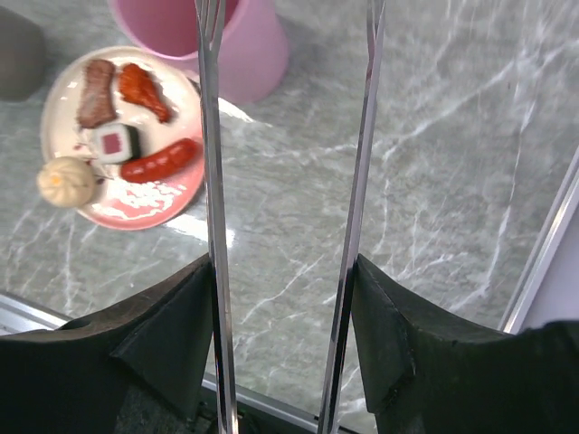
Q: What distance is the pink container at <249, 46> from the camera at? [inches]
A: 10.9 inches
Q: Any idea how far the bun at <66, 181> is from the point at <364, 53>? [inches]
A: 14.0 inches
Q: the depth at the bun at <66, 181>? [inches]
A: 15.5 inches
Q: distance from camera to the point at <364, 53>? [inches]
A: 14.9 inches
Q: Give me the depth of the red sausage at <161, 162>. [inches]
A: 15.2 inches
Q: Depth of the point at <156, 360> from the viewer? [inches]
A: 3.2 inches
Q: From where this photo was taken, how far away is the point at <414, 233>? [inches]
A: 15.5 inches
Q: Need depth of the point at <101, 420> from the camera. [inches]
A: 2.6 inches
